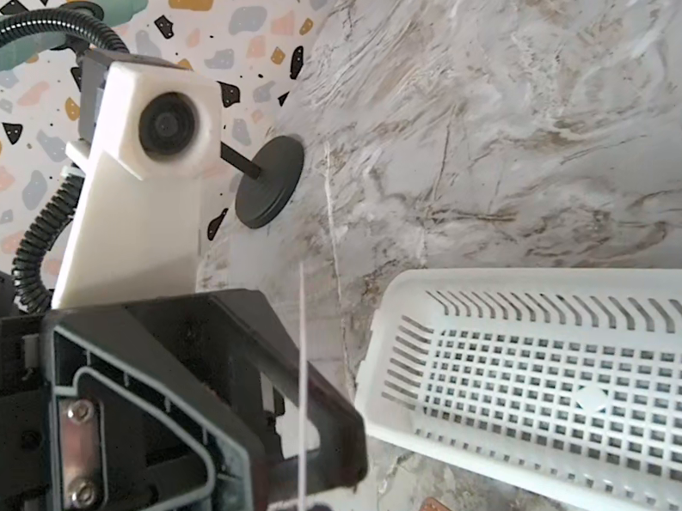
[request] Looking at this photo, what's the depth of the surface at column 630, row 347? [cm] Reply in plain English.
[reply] Approximately 32.4 cm.
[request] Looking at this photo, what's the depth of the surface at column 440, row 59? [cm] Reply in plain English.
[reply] Approximately 55.3 cm.
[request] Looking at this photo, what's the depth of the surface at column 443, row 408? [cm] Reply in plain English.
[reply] Approximately 39.4 cm.
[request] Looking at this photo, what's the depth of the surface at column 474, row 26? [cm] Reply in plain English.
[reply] Approximately 53.5 cm.
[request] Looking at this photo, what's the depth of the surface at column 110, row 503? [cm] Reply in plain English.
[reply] Approximately 16.2 cm.
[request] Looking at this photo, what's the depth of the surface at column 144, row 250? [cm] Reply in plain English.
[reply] Approximately 20.0 cm.
